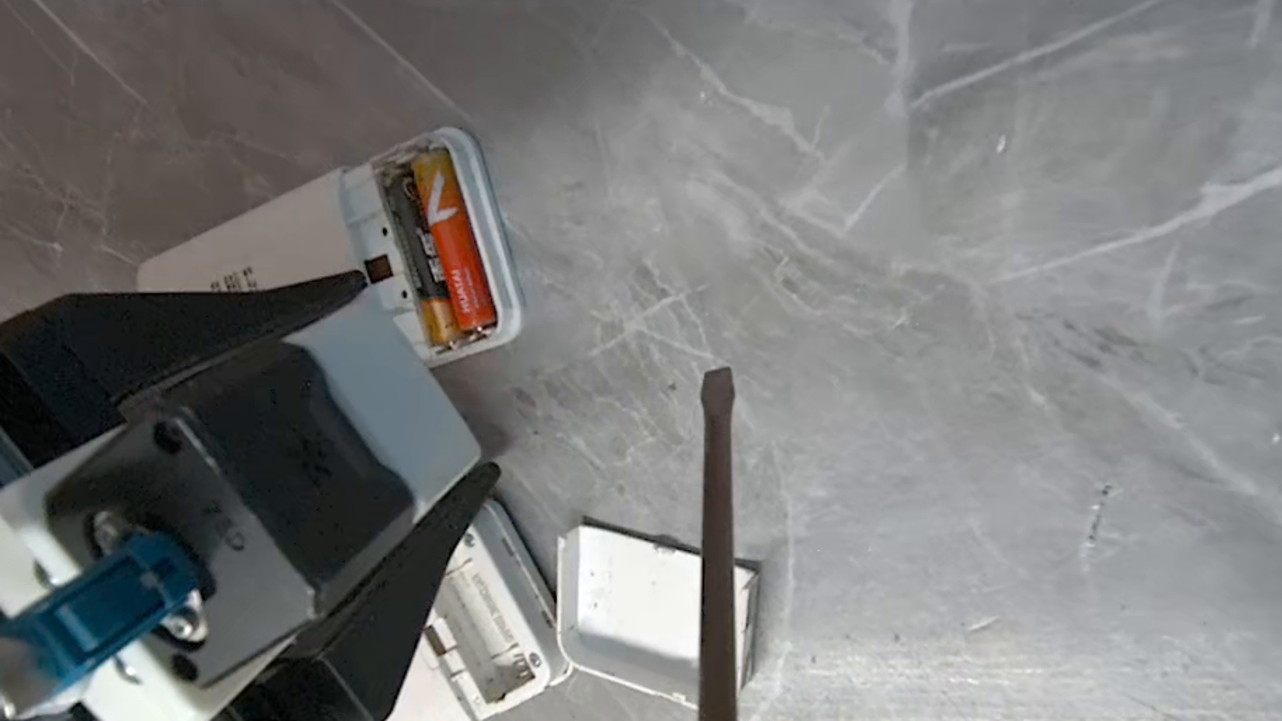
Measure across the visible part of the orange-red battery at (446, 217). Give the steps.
Real size ≈ 4.7 cm
Edges: (426, 150), (480, 330)
Apparent size = sqrt((480 - 426)^2 + (330 - 150)^2) = 188 px
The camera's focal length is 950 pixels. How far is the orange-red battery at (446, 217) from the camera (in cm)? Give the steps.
Distance = focal length * real size / apparent size = 950 * 4.7 / 188 = 23.8 cm
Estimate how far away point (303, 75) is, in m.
0.267
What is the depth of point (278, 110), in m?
0.273
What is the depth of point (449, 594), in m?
0.273
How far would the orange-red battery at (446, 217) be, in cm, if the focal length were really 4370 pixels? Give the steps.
Distance = focal length * real size / apparent size = 4370 * 4.7 / 188 = 109.2 cm
